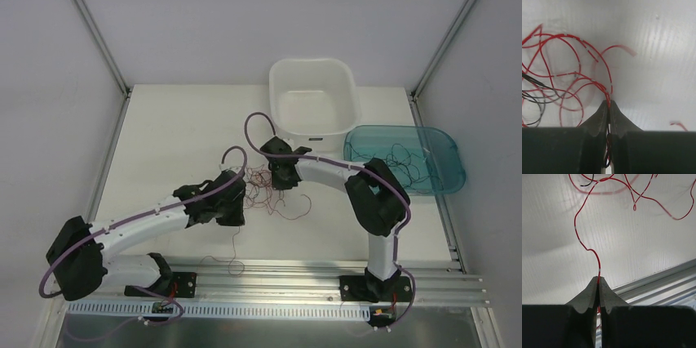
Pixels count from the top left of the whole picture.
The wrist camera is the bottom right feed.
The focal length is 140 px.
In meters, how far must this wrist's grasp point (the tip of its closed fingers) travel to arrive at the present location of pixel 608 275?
0.095

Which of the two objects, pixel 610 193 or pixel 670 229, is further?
pixel 670 229

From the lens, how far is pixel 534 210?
0.163m

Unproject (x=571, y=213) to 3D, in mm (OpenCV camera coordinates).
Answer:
(-49, -62, 180)

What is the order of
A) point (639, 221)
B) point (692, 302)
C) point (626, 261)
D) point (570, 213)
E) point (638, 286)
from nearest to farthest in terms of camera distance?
1. point (570, 213)
2. point (639, 221)
3. point (626, 261)
4. point (638, 286)
5. point (692, 302)

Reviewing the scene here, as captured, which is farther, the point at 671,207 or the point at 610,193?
the point at 671,207

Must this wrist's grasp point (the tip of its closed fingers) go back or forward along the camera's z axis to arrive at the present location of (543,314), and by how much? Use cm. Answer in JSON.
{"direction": "back", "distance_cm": 11.8}

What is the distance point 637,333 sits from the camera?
0.029m

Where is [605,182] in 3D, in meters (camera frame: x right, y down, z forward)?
(-0.005, -0.100, 0.180)

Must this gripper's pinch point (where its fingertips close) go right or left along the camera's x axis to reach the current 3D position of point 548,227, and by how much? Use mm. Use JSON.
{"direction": "left", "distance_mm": 62}

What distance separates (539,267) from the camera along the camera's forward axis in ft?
0.631

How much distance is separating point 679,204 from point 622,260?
12.5 cm

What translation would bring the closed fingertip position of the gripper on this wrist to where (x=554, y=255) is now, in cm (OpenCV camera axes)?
(-6.1, -2.8, 4.5)

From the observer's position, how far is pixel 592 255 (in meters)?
0.215

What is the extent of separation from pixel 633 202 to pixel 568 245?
11.1cm

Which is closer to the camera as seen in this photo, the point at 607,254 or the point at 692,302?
the point at 607,254

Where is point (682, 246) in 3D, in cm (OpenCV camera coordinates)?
(13.5, -2.7, 27.4)

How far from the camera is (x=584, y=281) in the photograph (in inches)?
9.00

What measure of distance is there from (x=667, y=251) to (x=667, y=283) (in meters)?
0.077

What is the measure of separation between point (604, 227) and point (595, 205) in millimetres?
32

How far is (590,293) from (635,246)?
15.9cm

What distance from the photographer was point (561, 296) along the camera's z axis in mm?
224

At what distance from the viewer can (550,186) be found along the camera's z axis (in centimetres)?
16.0

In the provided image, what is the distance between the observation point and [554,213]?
17.3 cm

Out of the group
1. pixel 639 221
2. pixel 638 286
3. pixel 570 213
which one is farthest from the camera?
pixel 638 286

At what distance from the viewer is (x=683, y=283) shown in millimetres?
327

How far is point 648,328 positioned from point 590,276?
20.3 cm
